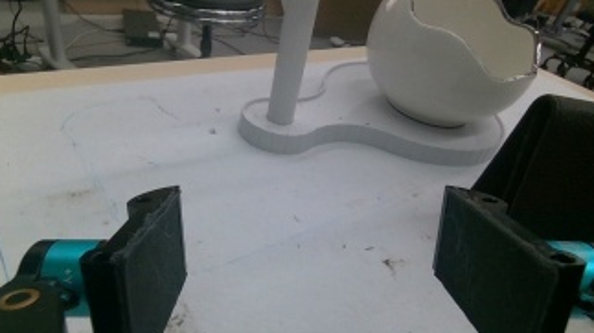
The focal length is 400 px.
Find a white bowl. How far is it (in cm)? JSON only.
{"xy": [453, 56], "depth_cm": 27.3}
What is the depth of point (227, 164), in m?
0.267
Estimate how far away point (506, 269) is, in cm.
8.1
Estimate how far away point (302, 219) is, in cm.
23.8
